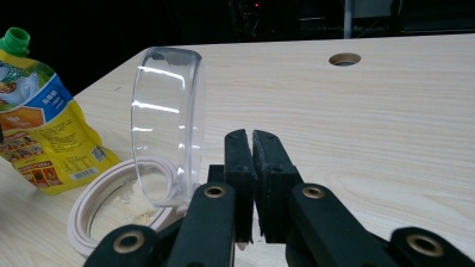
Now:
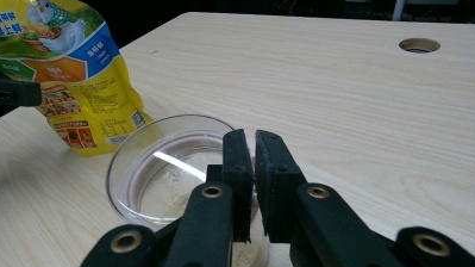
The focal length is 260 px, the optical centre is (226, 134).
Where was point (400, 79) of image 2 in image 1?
[329, 90]
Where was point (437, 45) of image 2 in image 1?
[359, 58]
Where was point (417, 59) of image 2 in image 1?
[342, 71]
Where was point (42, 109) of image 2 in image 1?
[6, 155]
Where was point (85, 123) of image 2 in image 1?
[49, 163]
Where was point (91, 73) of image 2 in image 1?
[48, 118]
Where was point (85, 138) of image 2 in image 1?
[50, 177]
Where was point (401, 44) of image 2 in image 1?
[331, 59]
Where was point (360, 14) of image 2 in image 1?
[317, 30]
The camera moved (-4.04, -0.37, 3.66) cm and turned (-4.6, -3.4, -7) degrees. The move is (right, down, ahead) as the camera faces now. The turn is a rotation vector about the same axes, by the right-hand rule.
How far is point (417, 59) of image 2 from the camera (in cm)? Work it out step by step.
In image 1: (342, 71)
Lens distortion: small
With the camera's turn undone = (342, 71) rotated by (4.6, 3.4, 7) degrees = (372, 63)
Shift in x = 372 - 417 = -45 px
Pixels from centre = 372 - 226 = 146 px
Depth = (focal length · move right - pixels from centre · move ahead) / shift = (260 · (-4.04) - 146 · 3.66) / (-45) = (-1050.4 - 534.36) / (-45) = -1584.76 / (-45) = 35.2 cm
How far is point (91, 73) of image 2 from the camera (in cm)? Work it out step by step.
In image 1: (48, 118)
Lens distortion: small
With the camera's turn undone = (48, 118) rotated by (4.6, 3.4, 7) degrees = (72, 78)
Shift in x = 72 - 91 = -19 px
Pixels from centre = 72 - 226 = -154 px
Depth = (focal length · move right - pixels from centre · move ahead) / shift = (260 · (-4.04) - (-154) · 3.66) / (-19) = (-1050.4 - (-563.64)) / (-19) = -486.76 / (-19) = 25.6 cm
